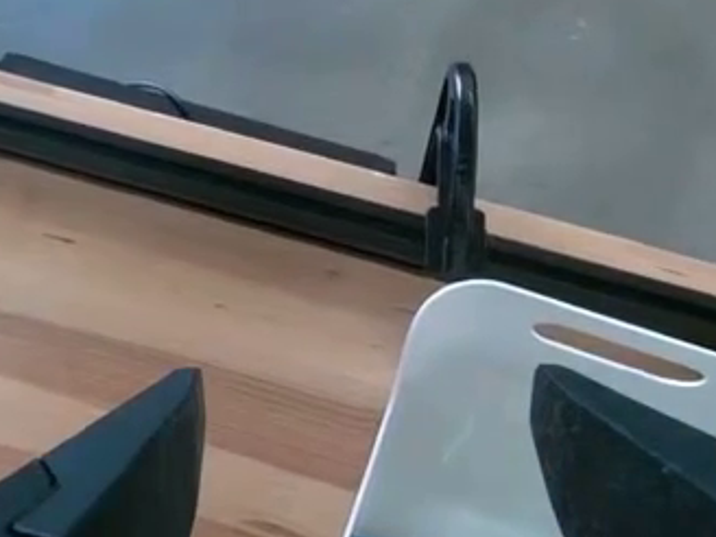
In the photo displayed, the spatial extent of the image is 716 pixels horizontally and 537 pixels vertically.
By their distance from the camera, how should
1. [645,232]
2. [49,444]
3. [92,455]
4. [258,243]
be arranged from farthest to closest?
1. [645,232]
2. [258,243]
3. [49,444]
4. [92,455]

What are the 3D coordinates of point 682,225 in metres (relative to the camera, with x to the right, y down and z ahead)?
(0.577, -0.076, 1.305)

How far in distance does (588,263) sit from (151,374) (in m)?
0.19

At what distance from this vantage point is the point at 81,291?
312 millimetres

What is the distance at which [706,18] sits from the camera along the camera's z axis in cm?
145.9

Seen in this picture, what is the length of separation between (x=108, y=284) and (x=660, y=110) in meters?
1.30

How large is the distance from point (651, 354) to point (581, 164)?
1.15 m

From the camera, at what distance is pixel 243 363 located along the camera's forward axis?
1.000 feet

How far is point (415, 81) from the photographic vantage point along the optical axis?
54.07 inches

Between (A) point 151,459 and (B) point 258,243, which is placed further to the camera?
(B) point 258,243

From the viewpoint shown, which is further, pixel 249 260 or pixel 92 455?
pixel 249 260

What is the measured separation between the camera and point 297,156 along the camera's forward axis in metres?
0.33

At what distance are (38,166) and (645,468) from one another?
323 mm

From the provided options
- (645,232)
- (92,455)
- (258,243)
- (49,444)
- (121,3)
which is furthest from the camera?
(121,3)

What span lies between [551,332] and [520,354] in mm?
14

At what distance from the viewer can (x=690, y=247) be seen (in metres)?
1.29

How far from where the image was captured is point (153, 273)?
31.7 cm

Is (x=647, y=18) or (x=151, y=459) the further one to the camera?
(x=647, y=18)

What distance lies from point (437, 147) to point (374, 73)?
3.636ft

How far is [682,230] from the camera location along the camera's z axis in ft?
4.28

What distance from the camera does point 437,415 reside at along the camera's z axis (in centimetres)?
29.7

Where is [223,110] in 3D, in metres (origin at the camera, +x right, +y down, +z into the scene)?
(-0.256, -0.300, 1.329)

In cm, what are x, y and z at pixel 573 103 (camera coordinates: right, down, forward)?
(40.5, -31.3, 137.5)
